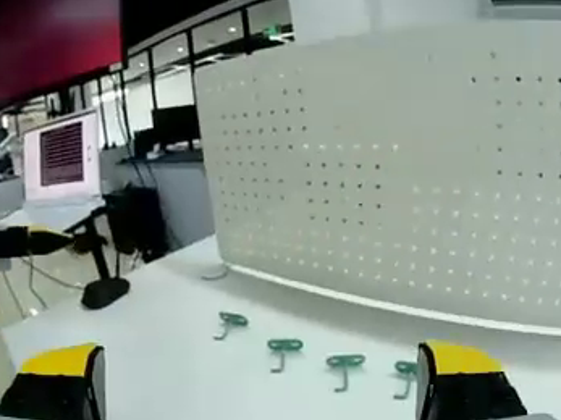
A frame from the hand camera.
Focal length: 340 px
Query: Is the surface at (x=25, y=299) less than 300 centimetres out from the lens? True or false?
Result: true
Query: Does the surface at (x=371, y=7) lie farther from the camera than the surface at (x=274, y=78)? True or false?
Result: true
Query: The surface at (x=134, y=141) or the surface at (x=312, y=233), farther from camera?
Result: surface at (x=134, y=141)
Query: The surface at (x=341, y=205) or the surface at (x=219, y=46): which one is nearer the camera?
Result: surface at (x=341, y=205)
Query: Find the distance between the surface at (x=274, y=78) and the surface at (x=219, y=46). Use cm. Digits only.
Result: 414
